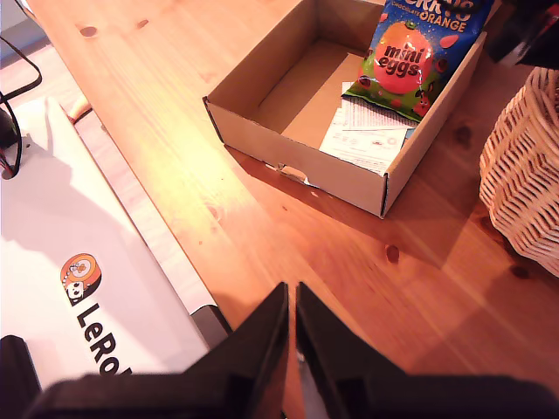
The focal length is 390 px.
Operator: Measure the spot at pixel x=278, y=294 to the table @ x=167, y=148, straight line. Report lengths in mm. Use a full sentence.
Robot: The 3D distance between the spot at pixel x=278, y=294 and the table @ x=167, y=148 comes to 367mm.
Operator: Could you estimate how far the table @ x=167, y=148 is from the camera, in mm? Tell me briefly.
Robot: The z-distance from the camera to the table @ x=167, y=148 is 447mm.
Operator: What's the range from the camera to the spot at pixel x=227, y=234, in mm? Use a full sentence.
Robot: The z-distance from the camera to the spot at pixel x=227, y=234 is 381mm.
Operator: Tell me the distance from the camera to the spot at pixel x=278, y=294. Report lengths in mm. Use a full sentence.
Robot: Relative to the camera, the spot at pixel x=278, y=294 sits at a depth of 117mm.
